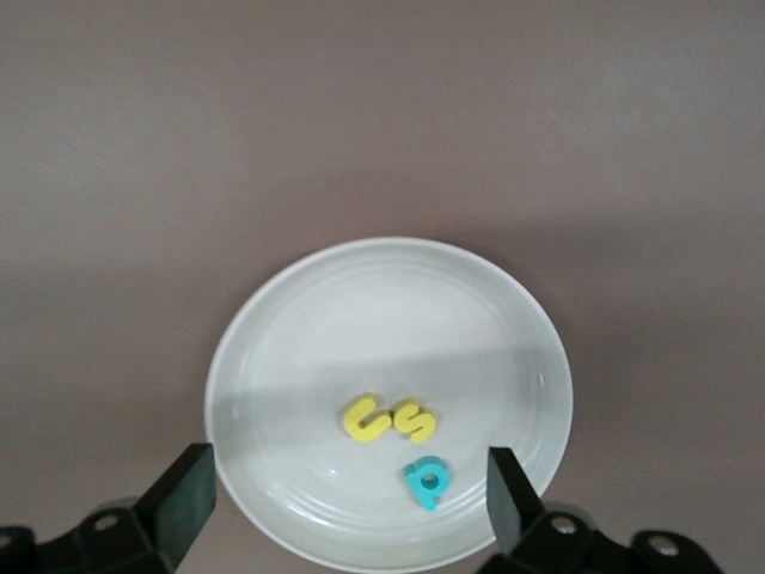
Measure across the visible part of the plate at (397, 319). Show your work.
Actual size ≈ 19.9 cm
Edge pixels: (206, 405), (571, 405)
Apparent size = 571 - 206 = 365 px
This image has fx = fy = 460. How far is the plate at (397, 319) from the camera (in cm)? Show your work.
Distance = focal length × actual size / apparent size = 460 × 19.9 / 365 = 25.1 cm
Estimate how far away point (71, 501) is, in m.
0.276
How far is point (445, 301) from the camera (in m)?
0.255
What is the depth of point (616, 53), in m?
0.240
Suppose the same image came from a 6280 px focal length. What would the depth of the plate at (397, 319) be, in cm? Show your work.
Distance = focal length × actual size / apparent size = 6280 × 19.9 / 365 = 342.4 cm
